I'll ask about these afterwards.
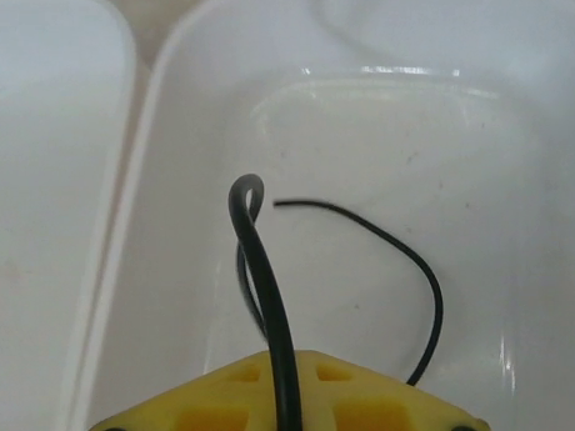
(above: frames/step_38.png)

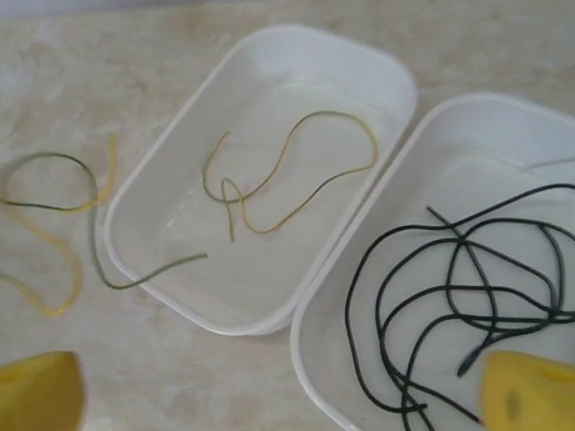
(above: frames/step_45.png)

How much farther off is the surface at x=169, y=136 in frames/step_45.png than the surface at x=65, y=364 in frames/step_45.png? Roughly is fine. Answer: ~12 inches
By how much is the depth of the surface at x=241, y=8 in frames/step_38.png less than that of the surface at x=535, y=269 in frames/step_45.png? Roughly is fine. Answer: 6 inches
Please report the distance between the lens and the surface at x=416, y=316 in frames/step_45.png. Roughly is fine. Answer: ~14 inches
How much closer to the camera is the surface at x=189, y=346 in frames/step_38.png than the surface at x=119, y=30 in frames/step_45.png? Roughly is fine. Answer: 13 inches
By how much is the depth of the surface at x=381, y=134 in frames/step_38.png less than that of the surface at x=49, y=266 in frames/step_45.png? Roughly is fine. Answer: 8 inches
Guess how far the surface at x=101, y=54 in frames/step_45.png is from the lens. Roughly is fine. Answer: ~21 inches
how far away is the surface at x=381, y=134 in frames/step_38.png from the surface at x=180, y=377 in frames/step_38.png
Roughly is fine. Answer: ~5 inches
